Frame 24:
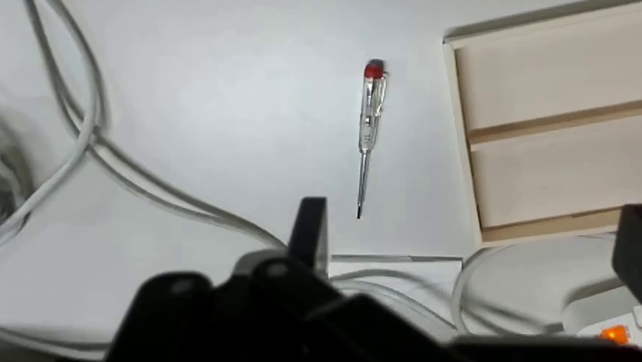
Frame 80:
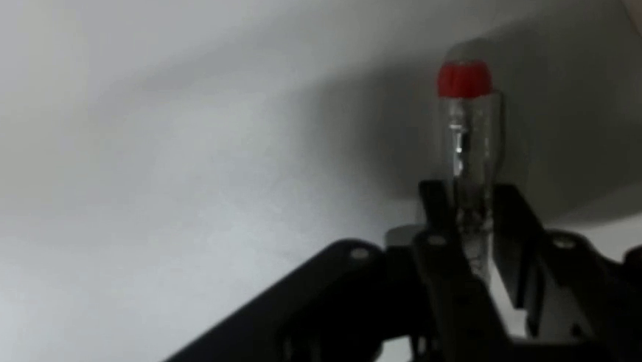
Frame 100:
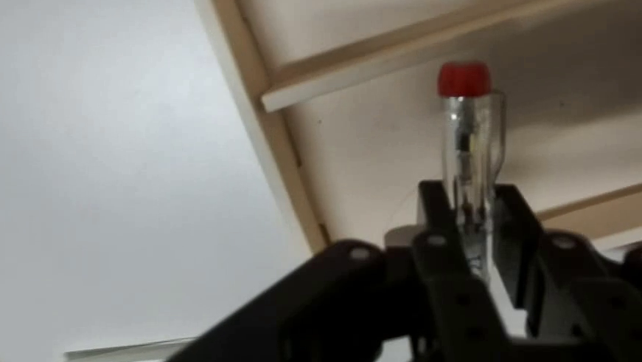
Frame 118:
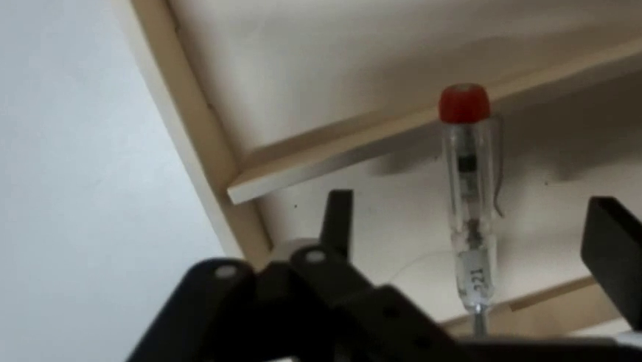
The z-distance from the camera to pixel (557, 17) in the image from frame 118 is 17.8 cm.
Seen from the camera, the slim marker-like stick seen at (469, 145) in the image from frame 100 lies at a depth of 15.7 cm.
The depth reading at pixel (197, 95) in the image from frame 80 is 16.9 cm.
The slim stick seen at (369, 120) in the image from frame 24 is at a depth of 45.6 cm.
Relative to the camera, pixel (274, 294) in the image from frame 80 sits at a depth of 10.8 cm.
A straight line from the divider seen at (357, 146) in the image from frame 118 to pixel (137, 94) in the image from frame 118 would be 8.0 cm long.
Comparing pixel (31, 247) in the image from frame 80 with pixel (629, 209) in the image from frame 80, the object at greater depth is pixel (31, 247) in the image from frame 80.
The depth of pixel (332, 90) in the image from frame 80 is 16.4 cm.
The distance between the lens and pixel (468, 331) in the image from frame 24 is 52.2 cm.
